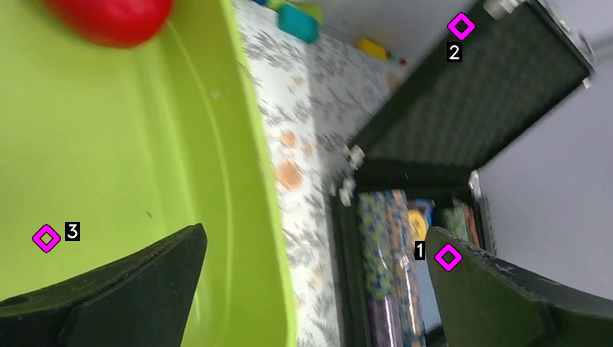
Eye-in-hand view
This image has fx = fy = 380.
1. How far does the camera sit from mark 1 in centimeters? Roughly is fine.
roughly 12 centimetres
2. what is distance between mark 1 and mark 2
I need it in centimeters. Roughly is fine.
roughly 24 centimetres
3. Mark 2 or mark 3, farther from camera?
mark 2
